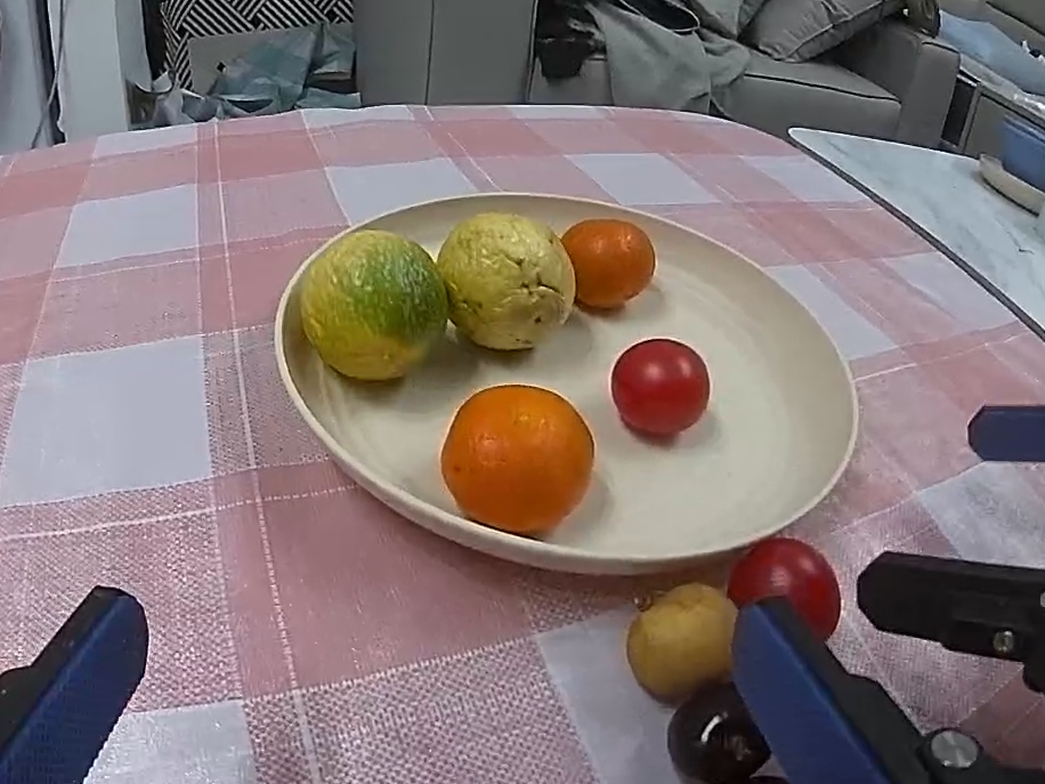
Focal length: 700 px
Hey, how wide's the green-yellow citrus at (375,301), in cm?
4.6 centimeters
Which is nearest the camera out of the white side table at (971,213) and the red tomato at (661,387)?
the red tomato
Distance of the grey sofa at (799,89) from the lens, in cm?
121.4 centimeters
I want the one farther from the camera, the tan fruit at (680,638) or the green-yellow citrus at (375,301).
the green-yellow citrus
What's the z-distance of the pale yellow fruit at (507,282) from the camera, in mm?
220 millimeters
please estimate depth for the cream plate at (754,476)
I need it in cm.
20.8 centimeters
